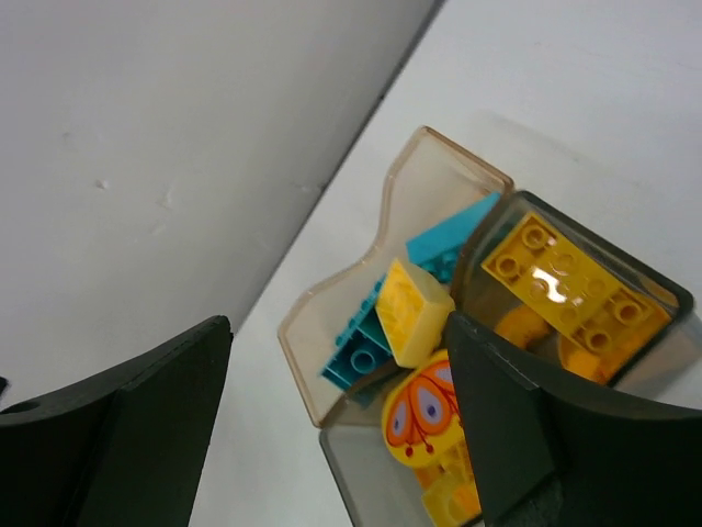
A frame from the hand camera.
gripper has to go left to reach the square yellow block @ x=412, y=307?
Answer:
no
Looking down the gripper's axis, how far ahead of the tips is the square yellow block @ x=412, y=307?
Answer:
0.030 meters
